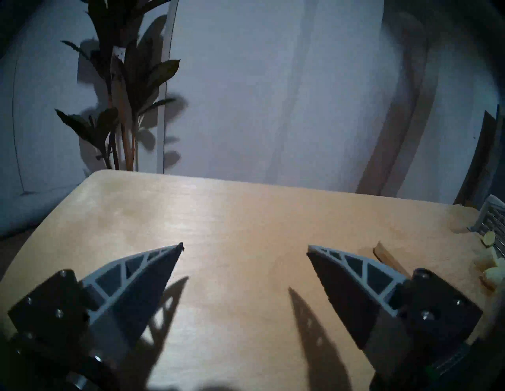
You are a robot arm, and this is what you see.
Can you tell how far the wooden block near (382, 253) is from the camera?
19.6 centimeters.

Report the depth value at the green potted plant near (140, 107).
95.4 centimeters.

